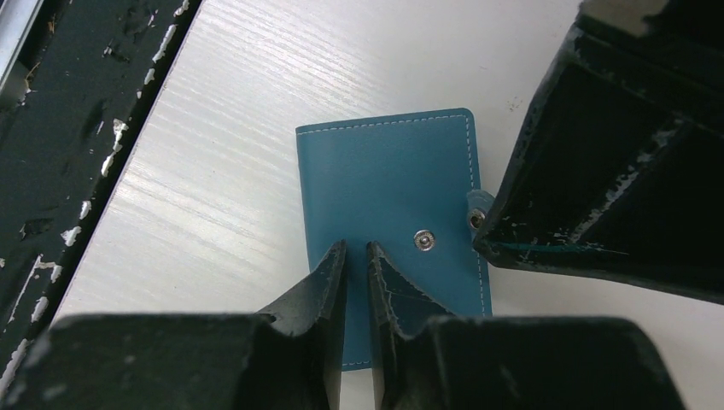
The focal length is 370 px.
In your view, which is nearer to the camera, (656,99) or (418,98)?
(656,99)

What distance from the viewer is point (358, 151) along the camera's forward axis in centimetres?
14.8

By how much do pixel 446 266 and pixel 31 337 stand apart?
0.178 metres

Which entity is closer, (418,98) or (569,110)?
(569,110)

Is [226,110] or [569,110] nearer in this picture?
[569,110]

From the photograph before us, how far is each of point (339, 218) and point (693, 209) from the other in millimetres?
108

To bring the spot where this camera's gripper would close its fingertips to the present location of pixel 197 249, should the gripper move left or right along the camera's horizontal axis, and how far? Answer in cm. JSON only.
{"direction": "left", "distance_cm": 6.9}

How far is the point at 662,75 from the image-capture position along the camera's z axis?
5.9 cm

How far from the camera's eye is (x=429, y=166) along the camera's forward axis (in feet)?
0.490

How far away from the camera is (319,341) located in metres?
0.064

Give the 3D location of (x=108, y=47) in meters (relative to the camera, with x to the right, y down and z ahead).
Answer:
(-0.103, -0.065, 0.150)

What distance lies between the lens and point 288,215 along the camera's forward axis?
6.45 inches

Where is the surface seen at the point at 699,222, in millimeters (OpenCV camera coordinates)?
(68, 3, 73)

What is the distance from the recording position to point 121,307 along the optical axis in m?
0.158

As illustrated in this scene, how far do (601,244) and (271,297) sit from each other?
0.420 ft

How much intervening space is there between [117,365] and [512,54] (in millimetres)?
187

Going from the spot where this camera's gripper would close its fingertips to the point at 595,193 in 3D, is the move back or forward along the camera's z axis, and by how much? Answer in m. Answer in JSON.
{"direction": "back", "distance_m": 0.064}

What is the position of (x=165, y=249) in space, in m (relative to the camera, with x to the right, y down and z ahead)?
(-0.084, 0.019, 0.159)

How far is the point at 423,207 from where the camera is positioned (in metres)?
0.150

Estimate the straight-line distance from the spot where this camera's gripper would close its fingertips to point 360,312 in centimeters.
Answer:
2.7

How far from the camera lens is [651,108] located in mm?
64

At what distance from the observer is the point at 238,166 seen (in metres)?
0.160

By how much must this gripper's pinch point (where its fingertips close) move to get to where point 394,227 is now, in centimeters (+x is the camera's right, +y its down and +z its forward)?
(1.6, -0.8, 0.1)

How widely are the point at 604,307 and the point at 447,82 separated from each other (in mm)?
137

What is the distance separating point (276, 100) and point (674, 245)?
143 mm
